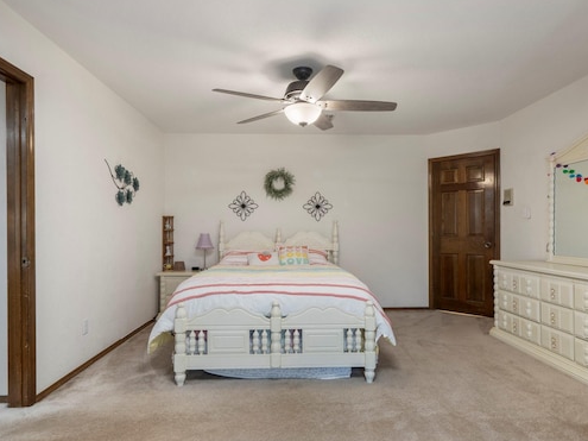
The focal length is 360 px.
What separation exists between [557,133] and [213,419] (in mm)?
4013

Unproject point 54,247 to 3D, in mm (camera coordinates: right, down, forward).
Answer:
(-1737, 201, 2696)

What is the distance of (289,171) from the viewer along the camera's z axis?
5.17m

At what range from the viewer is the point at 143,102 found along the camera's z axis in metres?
3.97

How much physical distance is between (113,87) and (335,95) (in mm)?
2151

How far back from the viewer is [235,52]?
2.80 meters

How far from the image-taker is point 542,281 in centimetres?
310

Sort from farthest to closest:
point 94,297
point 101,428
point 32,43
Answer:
1. point 94,297
2. point 32,43
3. point 101,428

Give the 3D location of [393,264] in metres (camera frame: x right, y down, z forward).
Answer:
(1.44, 0.64, 5.17)

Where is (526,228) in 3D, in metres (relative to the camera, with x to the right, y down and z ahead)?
(2.65, 0.10, 4.04)

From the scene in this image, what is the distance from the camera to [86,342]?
3.07 meters

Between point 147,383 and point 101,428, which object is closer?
point 101,428

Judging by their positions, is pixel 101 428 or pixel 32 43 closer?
pixel 101 428

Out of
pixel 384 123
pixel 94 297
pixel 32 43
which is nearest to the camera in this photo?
pixel 32 43

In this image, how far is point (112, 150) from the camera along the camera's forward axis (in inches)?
143

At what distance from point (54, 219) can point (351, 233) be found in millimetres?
3569

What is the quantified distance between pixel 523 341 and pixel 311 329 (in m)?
2.11

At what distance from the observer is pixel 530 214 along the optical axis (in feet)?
13.1

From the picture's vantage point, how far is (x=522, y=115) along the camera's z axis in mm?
4119

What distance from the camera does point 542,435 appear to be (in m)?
1.92

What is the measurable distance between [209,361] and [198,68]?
2350 mm

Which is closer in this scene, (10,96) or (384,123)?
(10,96)

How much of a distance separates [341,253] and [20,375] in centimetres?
374
